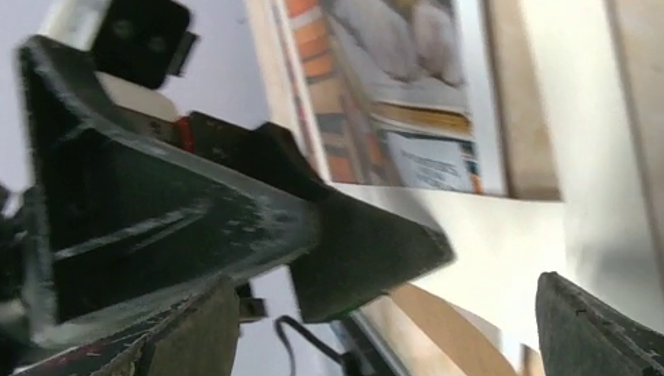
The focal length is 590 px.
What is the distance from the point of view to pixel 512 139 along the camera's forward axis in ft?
0.55

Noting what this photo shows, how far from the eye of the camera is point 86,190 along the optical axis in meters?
0.20

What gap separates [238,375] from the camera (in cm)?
69.0

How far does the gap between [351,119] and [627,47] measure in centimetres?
20.2

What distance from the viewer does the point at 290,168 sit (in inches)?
10.87

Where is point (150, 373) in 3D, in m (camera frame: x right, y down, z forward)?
(-0.028, 0.029, 0.096)

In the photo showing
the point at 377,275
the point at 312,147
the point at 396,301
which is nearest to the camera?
the point at 377,275

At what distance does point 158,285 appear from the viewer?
17.3 centimetres

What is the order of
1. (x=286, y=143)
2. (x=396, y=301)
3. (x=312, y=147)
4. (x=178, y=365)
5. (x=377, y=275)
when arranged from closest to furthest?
(x=178, y=365) → (x=377, y=275) → (x=286, y=143) → (x=396, y=301) → (x=312, y=147)

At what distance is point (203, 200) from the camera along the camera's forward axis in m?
0.17

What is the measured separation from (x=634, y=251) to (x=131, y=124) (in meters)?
0.15

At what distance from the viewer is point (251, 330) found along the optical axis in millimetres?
679

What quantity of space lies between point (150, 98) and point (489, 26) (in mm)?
164

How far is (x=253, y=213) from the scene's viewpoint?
161mm

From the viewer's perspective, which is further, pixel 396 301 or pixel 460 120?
pixel 396 301

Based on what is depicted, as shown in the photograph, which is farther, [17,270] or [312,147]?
[312,147]

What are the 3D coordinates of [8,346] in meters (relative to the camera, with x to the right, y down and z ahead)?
(-0.140, 0.069, 0.271)

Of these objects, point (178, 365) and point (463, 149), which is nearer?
point (178, 365)

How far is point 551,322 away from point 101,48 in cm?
21.3

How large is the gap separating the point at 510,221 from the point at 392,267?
7.3cm

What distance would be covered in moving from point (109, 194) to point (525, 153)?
0.13 metres

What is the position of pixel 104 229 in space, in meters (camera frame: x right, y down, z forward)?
(-0.069, 0.013, 0.189)

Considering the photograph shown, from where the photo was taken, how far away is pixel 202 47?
594 mm
